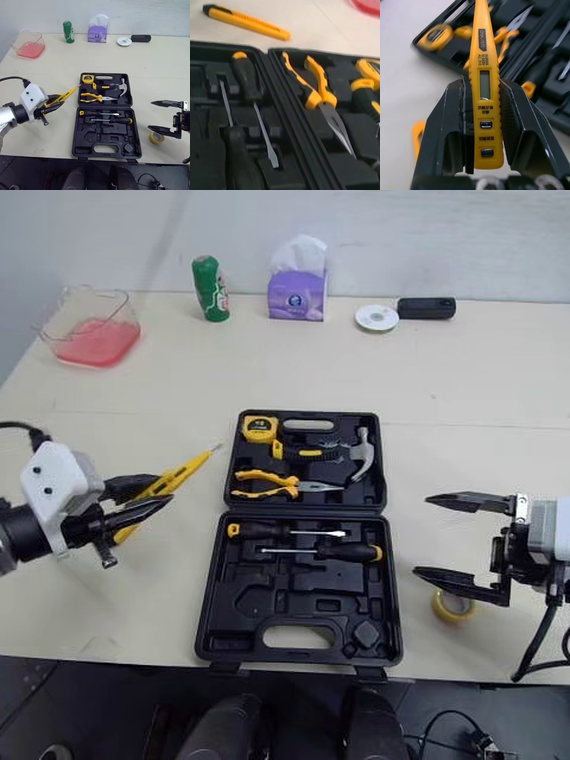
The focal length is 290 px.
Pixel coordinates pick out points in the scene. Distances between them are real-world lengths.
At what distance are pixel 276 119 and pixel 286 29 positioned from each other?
0.864 ft

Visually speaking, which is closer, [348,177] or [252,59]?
[348,177]

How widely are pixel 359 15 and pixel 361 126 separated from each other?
455 millimetres

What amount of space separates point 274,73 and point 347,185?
0.147 metres

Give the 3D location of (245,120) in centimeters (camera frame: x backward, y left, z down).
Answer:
(-25.2, 3.5, 2.3)

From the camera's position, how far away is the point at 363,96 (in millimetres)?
327

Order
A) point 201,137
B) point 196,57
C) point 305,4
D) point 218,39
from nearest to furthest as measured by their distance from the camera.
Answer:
point 201,137 → point 196,57 → point 218,39 → point 305,4

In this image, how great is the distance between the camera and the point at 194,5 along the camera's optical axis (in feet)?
1.536

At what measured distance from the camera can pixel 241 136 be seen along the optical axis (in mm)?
229

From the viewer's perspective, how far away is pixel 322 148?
236 millimetres

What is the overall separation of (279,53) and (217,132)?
15.6 centimetres

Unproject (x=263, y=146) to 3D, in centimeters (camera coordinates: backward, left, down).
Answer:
(-24.2, 1.9, 4.3)

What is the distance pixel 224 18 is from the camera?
446 mm

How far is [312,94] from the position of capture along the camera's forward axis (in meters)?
0.300

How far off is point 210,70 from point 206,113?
0.061 metres

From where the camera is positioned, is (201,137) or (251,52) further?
(251,52)

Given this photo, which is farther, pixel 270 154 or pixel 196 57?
pixel 196 57

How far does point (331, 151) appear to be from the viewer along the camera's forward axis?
25.5 centimetres

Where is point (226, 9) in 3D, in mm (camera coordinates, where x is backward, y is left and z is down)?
(-454, 95, -137)

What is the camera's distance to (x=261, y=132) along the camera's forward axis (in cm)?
24.9

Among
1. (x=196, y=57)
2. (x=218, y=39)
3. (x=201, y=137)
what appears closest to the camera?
(x=201, y=137)

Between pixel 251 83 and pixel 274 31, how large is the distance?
0.184 meters

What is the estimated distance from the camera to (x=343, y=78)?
1.157 feet
